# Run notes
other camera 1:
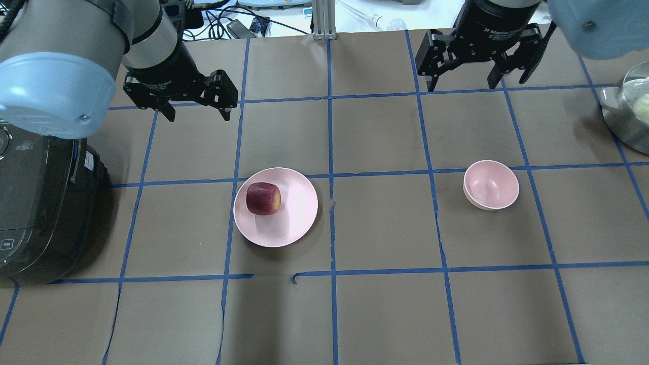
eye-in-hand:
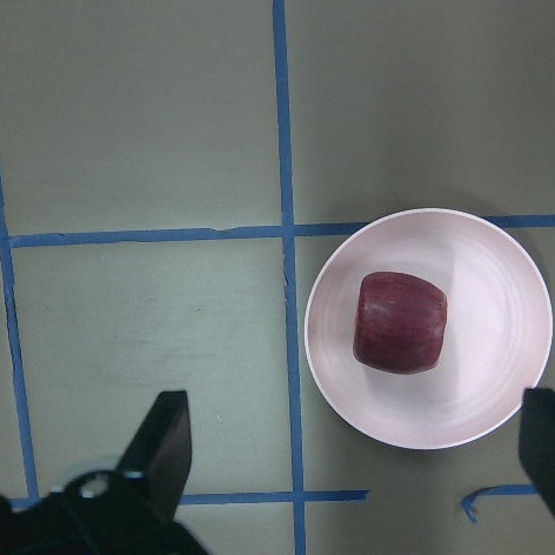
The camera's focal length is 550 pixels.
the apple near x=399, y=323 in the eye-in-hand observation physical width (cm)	6
